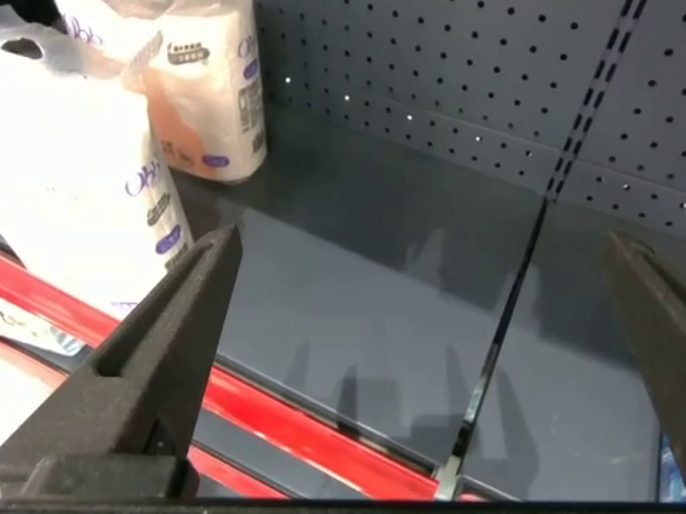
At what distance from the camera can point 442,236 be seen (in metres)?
0.426

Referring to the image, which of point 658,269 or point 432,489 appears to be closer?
point 658,269

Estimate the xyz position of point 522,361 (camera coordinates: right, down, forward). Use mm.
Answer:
(137, 80, 346)

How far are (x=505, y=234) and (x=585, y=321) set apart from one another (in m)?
0.105

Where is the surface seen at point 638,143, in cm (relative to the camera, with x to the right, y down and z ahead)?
(25.6, -9.9, 38.6)

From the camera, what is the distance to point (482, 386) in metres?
0.336

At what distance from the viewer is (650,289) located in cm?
9.7

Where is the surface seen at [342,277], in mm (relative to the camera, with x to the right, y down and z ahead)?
(1, 18, 401)

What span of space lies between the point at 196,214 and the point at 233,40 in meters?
0.158

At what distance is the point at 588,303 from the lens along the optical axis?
0.375 m

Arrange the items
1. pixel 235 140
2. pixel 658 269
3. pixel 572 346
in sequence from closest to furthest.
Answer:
pixel 658 269 < pixel 572 346 < pixel 235 140

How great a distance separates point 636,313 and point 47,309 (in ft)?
1.458

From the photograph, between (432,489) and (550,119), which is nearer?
(432,489)

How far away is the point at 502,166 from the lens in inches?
18.41

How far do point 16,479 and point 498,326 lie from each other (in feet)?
1.125

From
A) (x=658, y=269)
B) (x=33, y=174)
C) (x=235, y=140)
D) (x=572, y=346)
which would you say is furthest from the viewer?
(x=235, y=140)

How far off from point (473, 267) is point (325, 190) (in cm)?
16.4

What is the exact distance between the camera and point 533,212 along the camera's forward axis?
444mm

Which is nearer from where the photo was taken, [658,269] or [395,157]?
[658,269]

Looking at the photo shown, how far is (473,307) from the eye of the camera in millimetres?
378

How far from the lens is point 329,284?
397mm

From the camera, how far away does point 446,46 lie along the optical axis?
1.355 ft

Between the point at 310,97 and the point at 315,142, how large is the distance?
0.056 m
